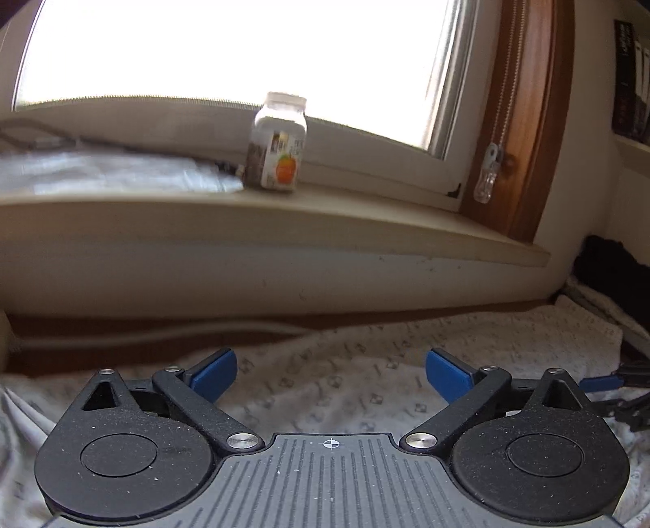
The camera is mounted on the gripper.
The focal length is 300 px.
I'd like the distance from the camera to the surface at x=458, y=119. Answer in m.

0.384 m

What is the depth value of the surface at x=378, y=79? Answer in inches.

13.5 in

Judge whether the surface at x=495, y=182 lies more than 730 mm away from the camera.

no

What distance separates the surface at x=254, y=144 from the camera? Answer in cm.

23.3 cm

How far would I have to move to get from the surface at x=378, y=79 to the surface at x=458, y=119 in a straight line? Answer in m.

0.135 m

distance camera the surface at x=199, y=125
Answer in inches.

10.0 in

